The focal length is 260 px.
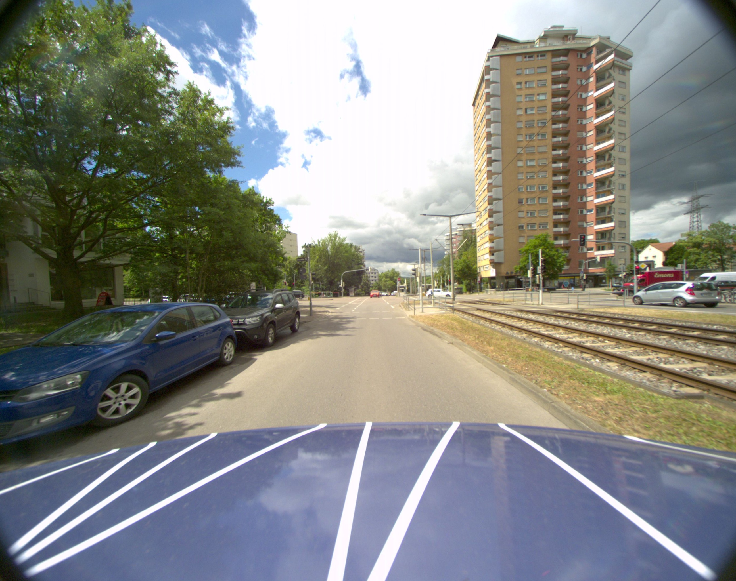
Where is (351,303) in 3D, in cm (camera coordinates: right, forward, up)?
(-216, 3044, -120)

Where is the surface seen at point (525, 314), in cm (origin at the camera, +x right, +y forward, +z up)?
(924, 1531, -127)

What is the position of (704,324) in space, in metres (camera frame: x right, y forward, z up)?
(11.74, 9.04, -1.08)

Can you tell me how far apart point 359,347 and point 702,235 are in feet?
405

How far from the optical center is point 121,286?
21.9 meters

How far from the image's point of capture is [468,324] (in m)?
10.7

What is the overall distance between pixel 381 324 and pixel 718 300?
19.3 m

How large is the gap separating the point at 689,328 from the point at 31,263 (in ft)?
108

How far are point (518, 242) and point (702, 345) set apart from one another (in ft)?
186

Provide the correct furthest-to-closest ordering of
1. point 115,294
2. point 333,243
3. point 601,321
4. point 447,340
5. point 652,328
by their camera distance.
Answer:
point 333,243 > point 115,294 > point 601,321 > point 652,328 > point 447,340

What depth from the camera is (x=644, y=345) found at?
23.1ft

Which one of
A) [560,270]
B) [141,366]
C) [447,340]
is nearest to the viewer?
[141,366]

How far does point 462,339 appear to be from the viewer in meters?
7.77

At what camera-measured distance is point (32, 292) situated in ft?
53.0

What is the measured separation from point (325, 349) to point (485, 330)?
5.80m

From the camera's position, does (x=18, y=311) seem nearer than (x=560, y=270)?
Yes

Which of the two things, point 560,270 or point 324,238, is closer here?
point 560,270

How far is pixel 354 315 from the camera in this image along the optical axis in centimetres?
1686

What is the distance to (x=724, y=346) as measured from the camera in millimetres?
6326

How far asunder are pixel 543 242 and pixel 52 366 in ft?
181

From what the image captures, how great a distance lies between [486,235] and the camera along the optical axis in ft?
210

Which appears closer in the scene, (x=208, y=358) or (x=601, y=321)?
(x=208, y=358)

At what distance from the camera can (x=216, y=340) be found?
5.32 m
